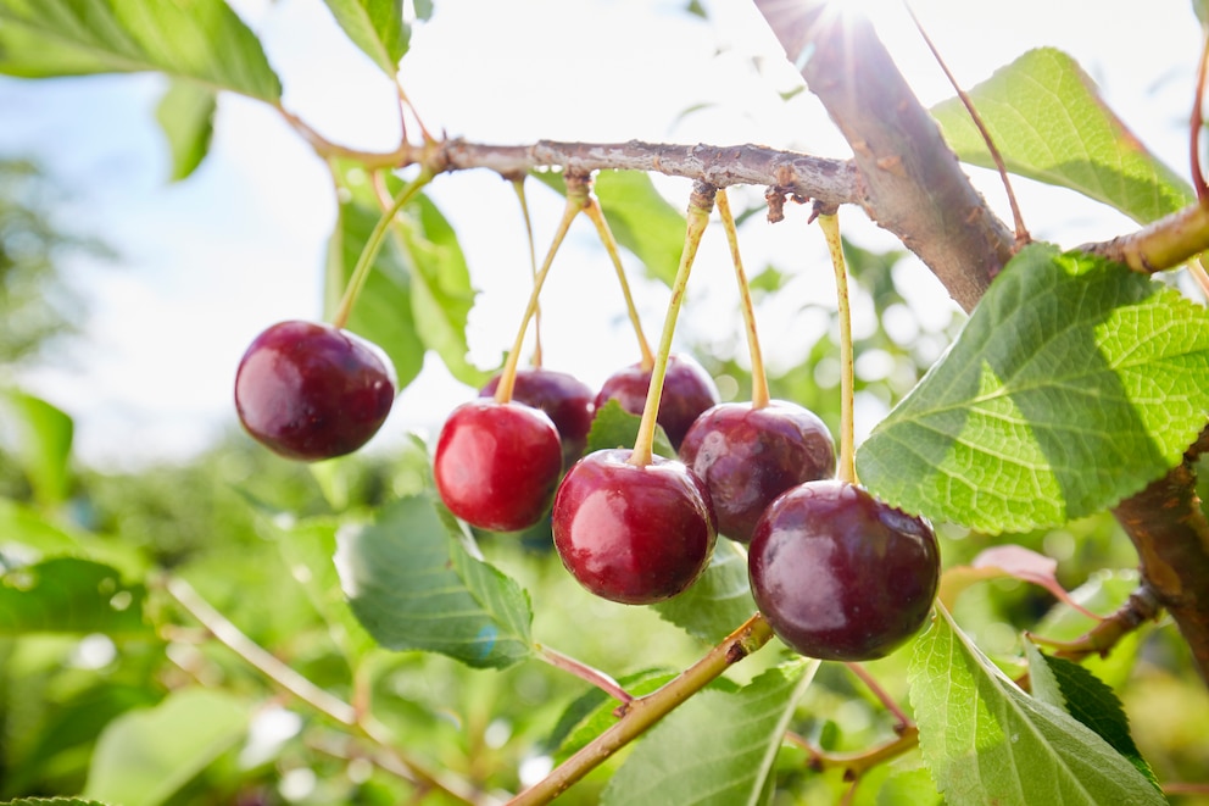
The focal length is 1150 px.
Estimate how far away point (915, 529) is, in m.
0.130
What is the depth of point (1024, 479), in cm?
12.4
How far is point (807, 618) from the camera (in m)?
0.129
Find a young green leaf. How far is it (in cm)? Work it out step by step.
Location: (1062, 135)
Opposite edges: (971, 89), (1191, 201)
Apparent size = sqrt((1191 - 971)^2 + (201 - 89)^2) = 247 px
Physical size ≈ 3.4 cm
Depth = focal length * physical size / apparent size = 1150 * 3.4 / 247 = 15.8 cm
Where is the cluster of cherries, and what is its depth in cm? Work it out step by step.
Location: (630, 493)
Opposite edges: (240, 366), (937, 581)
Apparent size = sqrt((937 - 240)^2 + (581 - 366)^2) = 729 px
Physical size ≈ 9.4 cm
Depth = focal length * physical size / apparent size = 1150 * 9.4 / 729 = 14.8 cm
